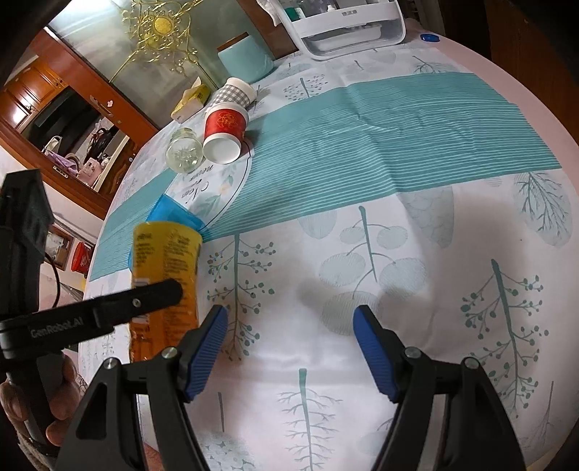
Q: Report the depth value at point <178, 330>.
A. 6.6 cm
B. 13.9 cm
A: B
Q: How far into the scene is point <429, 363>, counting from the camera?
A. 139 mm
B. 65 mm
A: B
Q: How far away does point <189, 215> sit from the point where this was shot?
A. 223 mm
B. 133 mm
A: A
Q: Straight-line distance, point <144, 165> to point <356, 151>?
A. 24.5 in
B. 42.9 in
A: A
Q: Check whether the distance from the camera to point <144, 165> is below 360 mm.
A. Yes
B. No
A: B
